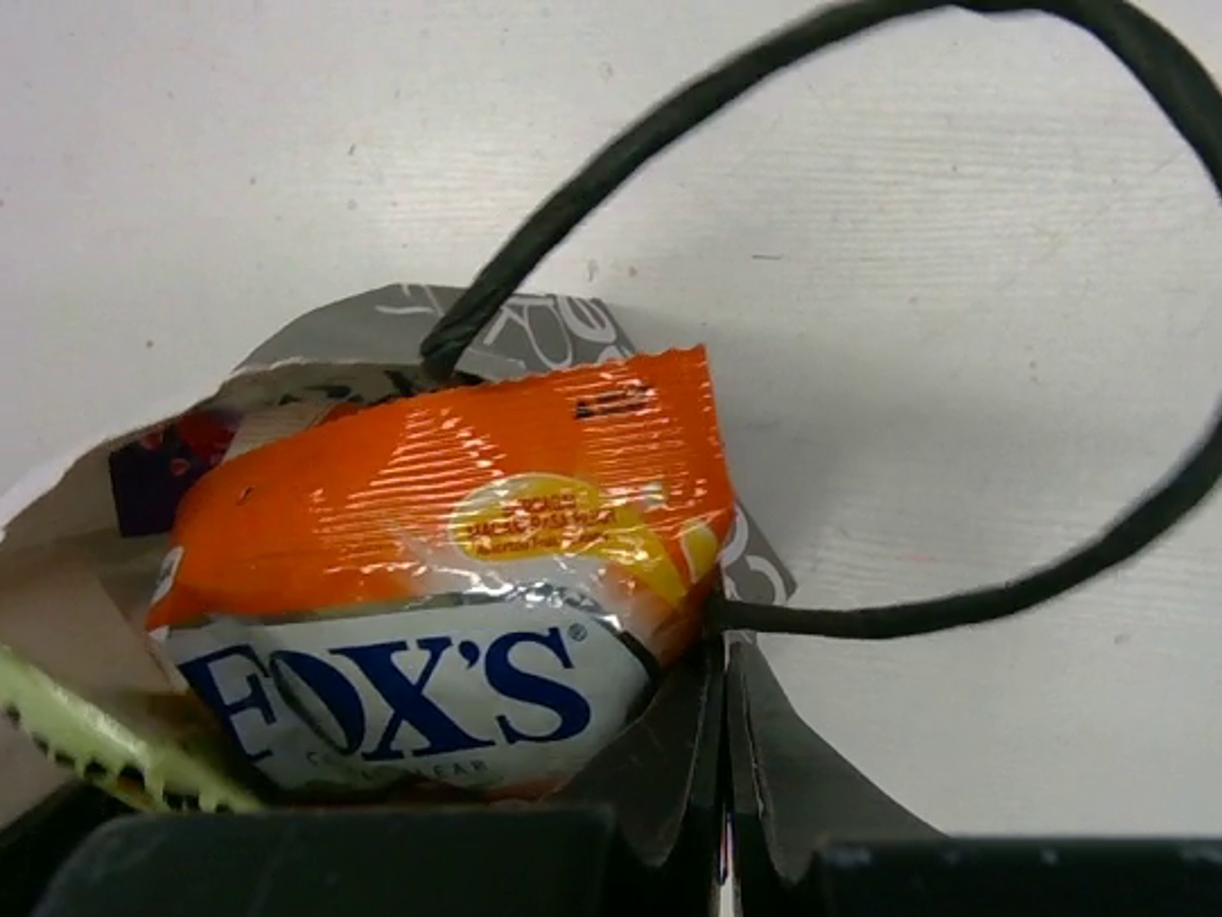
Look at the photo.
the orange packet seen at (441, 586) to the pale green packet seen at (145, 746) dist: 0.046 m.
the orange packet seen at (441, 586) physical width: 0.077 m.
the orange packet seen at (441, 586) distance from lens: 0.115 m.
